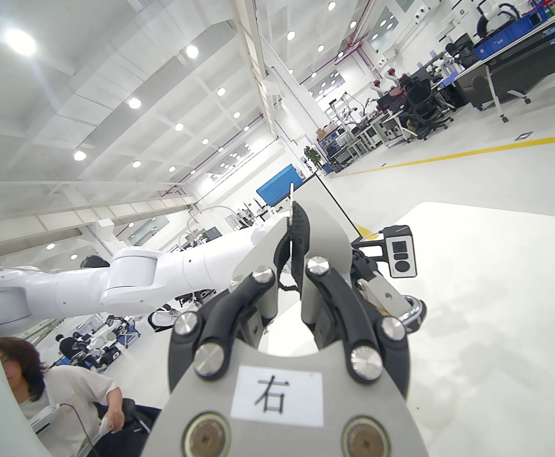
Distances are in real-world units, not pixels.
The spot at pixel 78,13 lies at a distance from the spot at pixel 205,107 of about 8.5 feet.
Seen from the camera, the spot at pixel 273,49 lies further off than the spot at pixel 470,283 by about 11.6 feet.
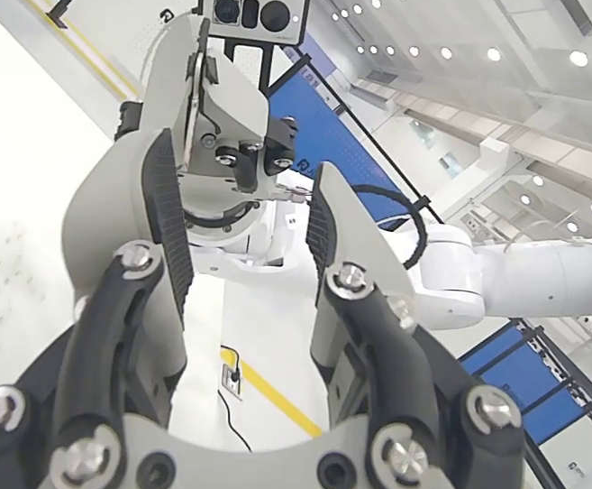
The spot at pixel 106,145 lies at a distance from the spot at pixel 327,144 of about 9.1 feet.
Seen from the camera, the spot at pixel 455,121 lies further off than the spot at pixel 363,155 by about 11.4 feet.
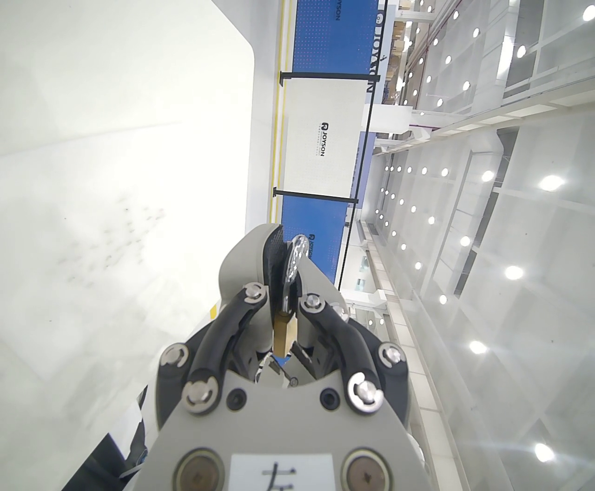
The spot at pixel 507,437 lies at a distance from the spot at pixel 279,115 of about 33.3 feet.
